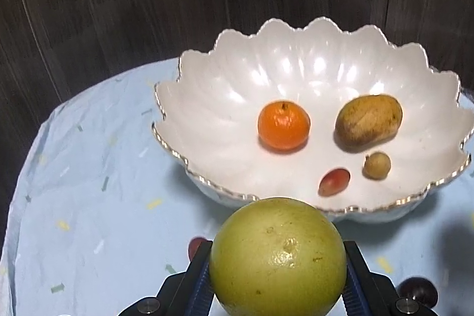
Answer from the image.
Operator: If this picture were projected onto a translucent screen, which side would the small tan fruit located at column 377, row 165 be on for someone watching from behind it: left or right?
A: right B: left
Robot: B
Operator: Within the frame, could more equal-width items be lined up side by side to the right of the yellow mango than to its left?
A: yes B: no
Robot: B
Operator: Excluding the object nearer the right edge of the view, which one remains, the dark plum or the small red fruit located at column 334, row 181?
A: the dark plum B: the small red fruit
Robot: B
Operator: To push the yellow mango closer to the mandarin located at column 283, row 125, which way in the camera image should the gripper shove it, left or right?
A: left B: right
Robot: A
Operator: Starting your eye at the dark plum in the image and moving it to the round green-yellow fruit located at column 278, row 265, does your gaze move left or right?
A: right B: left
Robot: B
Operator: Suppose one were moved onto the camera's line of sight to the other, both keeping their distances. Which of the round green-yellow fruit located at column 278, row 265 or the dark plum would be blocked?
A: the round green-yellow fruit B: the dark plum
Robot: B
